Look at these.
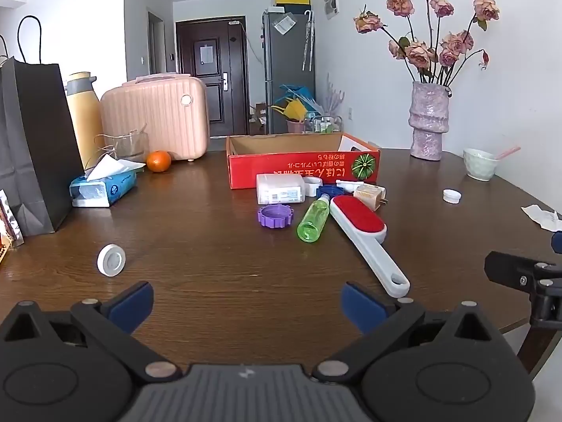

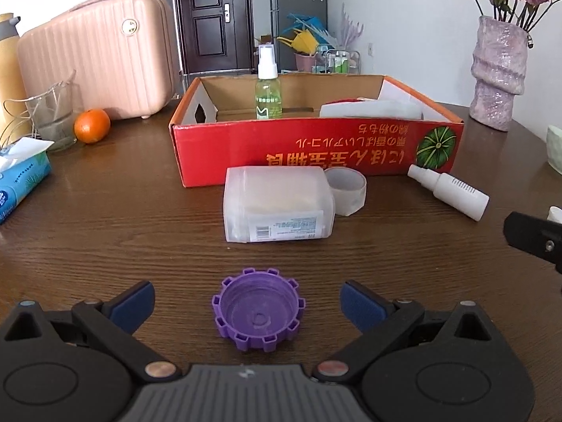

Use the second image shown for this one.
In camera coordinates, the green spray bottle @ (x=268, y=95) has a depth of 0.33 metres.
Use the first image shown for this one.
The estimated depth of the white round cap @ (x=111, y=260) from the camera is 0.34 metres.
